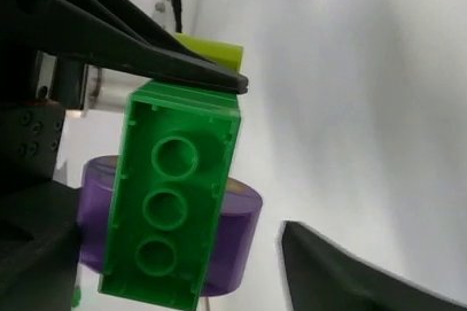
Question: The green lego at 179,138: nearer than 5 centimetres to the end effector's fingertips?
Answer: yep

